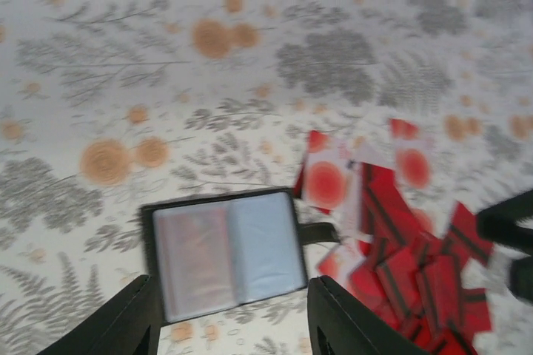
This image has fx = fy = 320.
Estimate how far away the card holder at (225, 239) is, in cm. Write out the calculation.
Real size ≈ 10.2 cm
Edges: (228, 194), (254, 301)
Size in the image = √((254 - 228)² + (301 - 194)²) = 110 px
Depth = focal length · real size / size in the image = 320 · 10.2 / 110 = 29.7 cm
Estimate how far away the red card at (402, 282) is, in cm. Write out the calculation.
Real size ≈ 6.1 cm
Edges: (390, 256), (413, 305)
Size in the image = √((413 - 390)² + (305 - 256)²) = 54 px
Depth = focal length · real size / size in the image = 320 · 6.1 / 54 = 36.1 cm
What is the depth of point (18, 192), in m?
0.257
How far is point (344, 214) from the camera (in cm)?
35.9
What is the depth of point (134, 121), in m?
0.299
